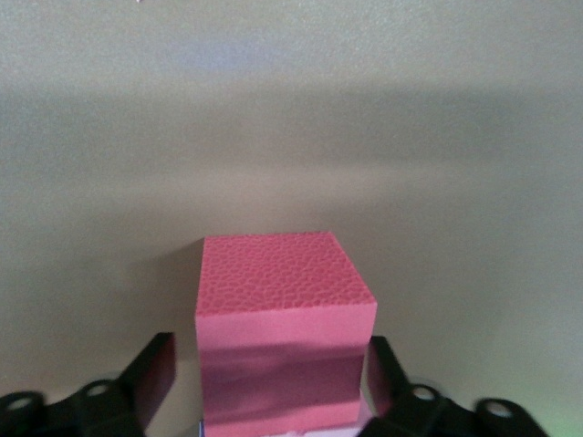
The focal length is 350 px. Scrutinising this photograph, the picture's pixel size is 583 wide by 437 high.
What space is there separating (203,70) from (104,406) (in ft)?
0.380

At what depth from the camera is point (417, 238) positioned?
0.179 meters

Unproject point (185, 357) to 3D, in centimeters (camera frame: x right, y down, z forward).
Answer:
(-5.6, 7.3, 18.5)

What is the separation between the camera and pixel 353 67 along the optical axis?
0.142 meters

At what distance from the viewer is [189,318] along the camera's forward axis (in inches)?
6.91

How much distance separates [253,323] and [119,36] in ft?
0.362

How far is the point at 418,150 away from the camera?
6.32 inches

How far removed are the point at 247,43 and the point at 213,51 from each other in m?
0.013

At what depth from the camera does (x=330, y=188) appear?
0.161 meters

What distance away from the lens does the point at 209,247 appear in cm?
15.1

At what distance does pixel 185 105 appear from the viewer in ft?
0.451

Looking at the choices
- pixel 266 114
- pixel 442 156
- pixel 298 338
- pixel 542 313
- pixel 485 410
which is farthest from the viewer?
pixel 542 313

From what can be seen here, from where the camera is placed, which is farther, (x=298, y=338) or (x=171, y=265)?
(x=171, y=265)

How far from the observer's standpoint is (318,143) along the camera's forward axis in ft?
0.498

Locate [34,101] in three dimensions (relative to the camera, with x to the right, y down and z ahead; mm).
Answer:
(-94, -42, 129)

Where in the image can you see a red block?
(283, 300)

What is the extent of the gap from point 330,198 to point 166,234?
0.075 m

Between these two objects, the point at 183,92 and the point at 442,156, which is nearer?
the point at 183,92
